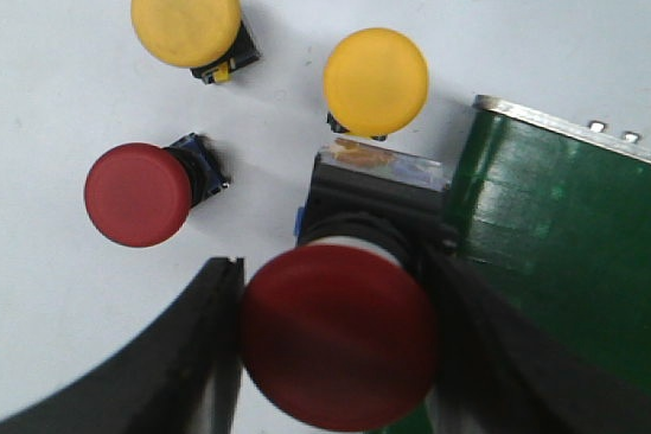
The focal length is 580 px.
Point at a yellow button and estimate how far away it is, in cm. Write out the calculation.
Pixel: (184, 5)
Opposite edges: (132, 11), (240, 11)
Apparent size = 240 − 132 = 108 px
True size ≈ 3.8 cm
Depth = focal length × true size / apparent size = 580 × 3.8 / 108 = 20.4 cm
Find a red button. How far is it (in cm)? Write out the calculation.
Pixel: (136, 192)
Opposite edges: (84, 195), (190, 195)
Apparent size = 190 − 84 = 106 px
True size ≈ 3.8 cm
Depth = focal length × true size / apparent size = 580 × 3.8 / 106 = 20.8 cm
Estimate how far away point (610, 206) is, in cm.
21.6
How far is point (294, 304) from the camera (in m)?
0.106
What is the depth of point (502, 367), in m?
0.081
